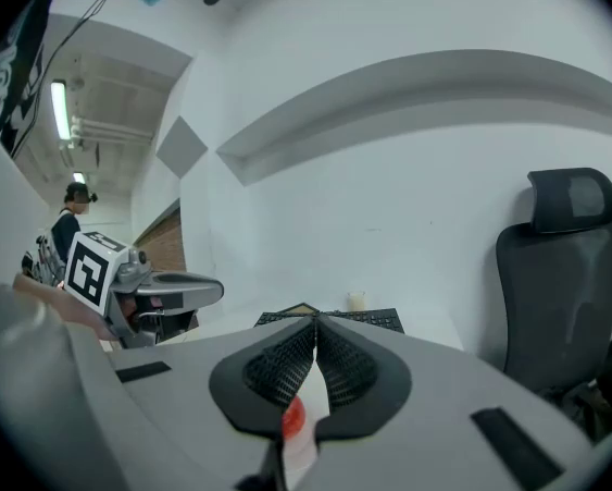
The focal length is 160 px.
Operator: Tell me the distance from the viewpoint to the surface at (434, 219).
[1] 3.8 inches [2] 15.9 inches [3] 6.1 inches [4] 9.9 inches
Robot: 2
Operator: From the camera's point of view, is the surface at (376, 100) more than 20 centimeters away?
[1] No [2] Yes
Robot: 2
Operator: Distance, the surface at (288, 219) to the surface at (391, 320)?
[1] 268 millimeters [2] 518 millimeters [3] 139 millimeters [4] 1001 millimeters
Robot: 2
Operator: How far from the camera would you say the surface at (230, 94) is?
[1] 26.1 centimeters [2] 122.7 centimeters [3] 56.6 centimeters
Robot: 3
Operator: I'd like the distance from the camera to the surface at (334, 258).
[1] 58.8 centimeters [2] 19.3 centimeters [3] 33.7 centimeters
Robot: 1
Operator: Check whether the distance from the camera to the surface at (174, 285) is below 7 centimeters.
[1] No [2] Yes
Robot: 1
